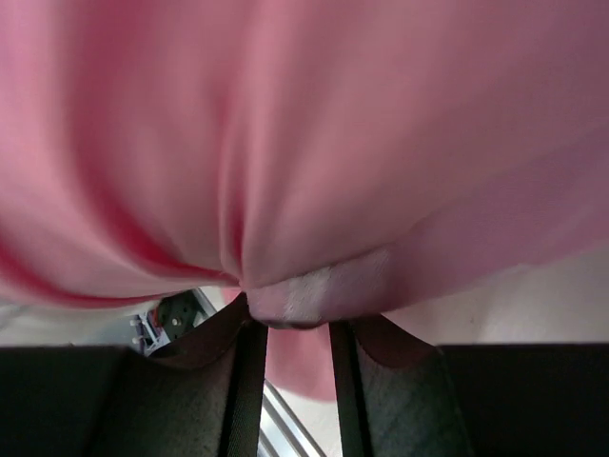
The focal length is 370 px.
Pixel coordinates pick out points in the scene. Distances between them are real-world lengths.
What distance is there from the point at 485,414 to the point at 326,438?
303mm

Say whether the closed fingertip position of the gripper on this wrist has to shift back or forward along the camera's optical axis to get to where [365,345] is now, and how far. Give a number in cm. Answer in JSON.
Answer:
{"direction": "back", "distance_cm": 7.1}

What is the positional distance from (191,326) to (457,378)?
451 mm

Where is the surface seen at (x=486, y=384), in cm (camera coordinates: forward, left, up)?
(3.1, -1.6, -1.3)

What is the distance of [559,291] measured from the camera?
19.2 cm

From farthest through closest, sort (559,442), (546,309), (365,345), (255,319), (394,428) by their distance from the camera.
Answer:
(546,309) > (255,319) > (365,345) > (394,428) > (559,442)

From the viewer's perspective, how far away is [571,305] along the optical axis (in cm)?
18.8

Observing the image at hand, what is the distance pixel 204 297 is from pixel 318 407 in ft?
0.645

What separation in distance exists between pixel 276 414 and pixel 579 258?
26.8 centimetres

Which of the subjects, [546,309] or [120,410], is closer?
[120,410]

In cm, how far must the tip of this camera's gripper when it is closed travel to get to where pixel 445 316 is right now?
12.9

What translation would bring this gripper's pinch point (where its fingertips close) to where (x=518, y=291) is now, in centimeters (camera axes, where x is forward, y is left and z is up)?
(5.6, -12.2, -1.4)

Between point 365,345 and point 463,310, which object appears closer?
point 365,345

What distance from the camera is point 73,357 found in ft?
0.111

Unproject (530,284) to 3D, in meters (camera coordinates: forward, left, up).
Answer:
(0.201, -0.124, -0.030)

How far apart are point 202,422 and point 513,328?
0.201 metres

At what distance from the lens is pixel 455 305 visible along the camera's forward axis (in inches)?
9.04

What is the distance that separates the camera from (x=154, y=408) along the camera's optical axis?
0.137 ft

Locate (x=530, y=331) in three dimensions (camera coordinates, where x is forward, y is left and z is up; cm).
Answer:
(19.9, -12.3, -5.5)

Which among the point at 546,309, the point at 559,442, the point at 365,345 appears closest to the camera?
the point at 559,442

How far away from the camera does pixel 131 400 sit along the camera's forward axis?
3.7 centimetres

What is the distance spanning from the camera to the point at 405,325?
0.252 meters

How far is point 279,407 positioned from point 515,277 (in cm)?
23.0

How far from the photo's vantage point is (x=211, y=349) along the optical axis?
7.6 cm

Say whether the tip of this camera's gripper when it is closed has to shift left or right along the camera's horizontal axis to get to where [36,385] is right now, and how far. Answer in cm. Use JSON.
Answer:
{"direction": "left", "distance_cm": 2.1}

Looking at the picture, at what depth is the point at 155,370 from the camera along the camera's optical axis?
0.041 metres
